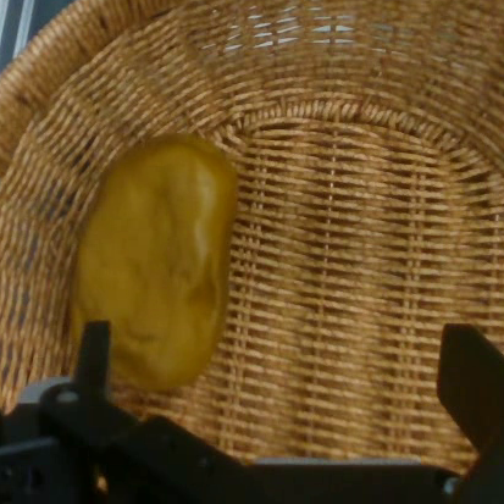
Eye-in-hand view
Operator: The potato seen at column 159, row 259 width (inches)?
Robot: About 2.0 in across.
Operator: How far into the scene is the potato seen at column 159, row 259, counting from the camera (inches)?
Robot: 9.7 in or so.
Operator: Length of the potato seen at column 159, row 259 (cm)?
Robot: Somewhere around 8.9 cm.
